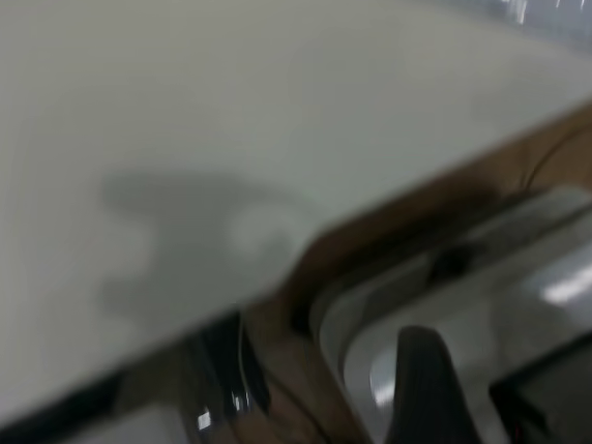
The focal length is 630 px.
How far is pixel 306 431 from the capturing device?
58.42 inches

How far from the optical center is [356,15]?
0.471m

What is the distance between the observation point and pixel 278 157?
0.471 metres

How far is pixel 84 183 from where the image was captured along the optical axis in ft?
1.477

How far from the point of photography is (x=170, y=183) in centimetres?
46.0

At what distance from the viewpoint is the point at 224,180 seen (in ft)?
1.529

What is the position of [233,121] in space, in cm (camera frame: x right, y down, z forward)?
(-4.6, -7.3, 46.3)

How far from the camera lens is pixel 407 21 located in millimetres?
478

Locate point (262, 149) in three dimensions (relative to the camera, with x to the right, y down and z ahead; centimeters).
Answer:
(-2.5, -5.4, 46.8)

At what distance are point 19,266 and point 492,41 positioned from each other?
0.385 meters

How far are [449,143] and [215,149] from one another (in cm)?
18.0

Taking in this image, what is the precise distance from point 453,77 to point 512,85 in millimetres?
49

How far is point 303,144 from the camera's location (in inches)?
18.63

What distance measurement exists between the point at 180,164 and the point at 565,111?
30.5 cm

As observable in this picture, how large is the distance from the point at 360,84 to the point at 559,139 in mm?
1236

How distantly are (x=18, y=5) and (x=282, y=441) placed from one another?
1.240 meters

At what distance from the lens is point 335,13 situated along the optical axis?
0.469 metres

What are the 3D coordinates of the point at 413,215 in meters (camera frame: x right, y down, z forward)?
(0.278, -0.015, 1.495)
